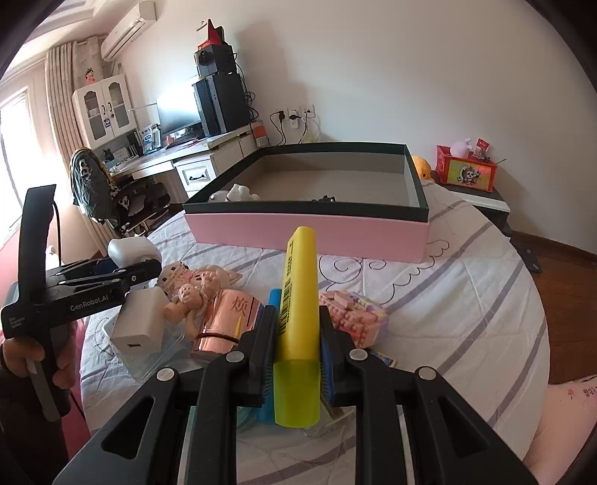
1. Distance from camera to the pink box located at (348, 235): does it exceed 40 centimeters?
No
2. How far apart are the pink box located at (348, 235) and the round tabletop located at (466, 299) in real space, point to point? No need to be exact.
13 centimeters
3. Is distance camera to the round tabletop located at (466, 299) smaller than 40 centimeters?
Yes
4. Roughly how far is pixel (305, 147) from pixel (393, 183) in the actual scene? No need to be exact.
17 centimeters
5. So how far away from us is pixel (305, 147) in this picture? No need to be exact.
39 centimeters
